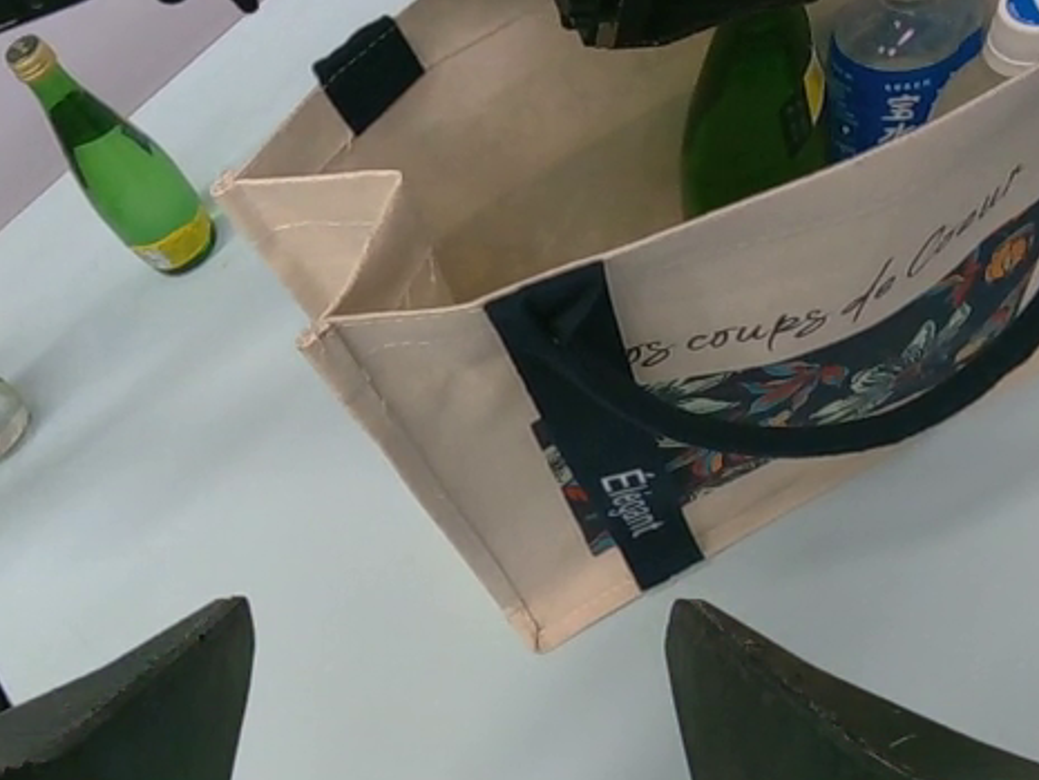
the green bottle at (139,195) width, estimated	53 mm
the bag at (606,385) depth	288 mm
